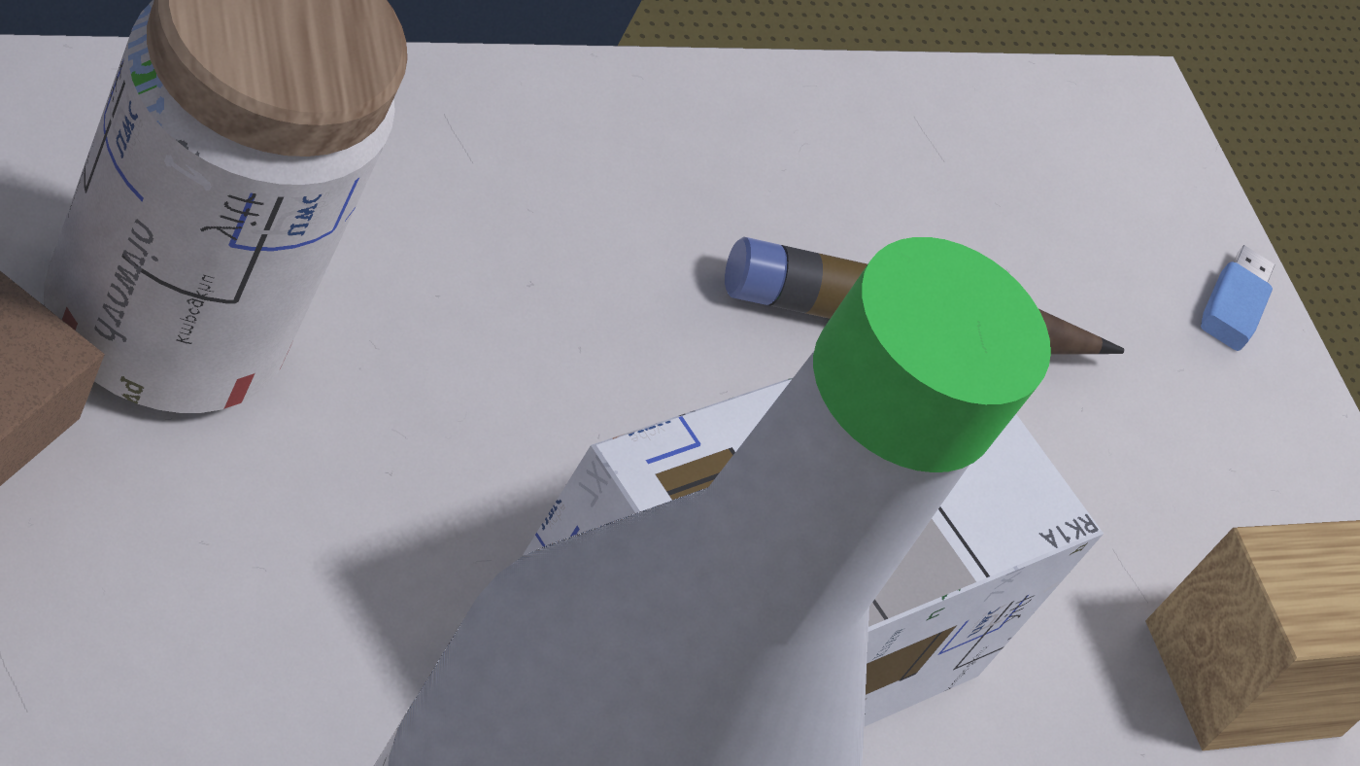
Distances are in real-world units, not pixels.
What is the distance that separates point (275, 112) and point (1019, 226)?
1.050 feet

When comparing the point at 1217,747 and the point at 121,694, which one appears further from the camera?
the point at 1217,747

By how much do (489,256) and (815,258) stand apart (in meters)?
0.10

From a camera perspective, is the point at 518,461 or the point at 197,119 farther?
the point at 518,461

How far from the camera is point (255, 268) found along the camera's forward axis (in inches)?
26.76

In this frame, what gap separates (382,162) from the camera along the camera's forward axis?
0.81m

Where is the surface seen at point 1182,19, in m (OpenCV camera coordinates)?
(0.386, -0.279, 2.207)

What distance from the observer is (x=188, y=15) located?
0.65 m

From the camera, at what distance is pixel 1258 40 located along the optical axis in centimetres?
222.9

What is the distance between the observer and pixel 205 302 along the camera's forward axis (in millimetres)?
687

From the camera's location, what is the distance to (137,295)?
690 mm

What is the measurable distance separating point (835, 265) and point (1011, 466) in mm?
120

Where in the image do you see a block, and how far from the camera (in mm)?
(1268,636), 766 mm

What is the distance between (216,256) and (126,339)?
0.140ft

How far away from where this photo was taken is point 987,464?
2.374ft

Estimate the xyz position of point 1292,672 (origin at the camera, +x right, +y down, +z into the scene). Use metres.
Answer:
(0.163, 0.077, 0.763)

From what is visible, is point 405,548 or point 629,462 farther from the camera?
point 405,548

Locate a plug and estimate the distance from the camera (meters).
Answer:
[1239, 298], 0.901 meters

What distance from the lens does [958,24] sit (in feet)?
6.88
